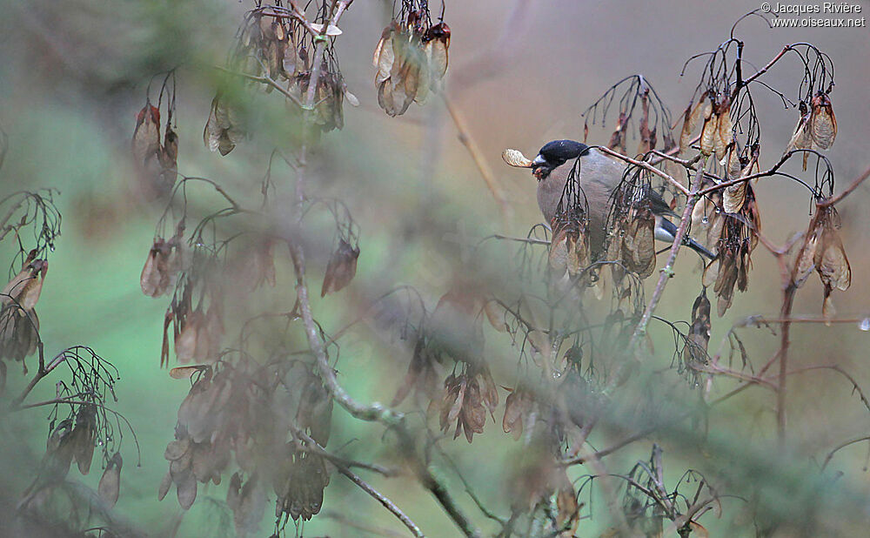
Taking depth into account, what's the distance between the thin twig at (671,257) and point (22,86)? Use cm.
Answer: 43.0
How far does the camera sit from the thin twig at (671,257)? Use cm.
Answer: 82.8
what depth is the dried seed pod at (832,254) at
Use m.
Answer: 0.842
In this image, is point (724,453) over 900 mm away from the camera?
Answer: No.
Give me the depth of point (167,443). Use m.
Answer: 0.774
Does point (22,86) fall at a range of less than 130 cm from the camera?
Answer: Yes.
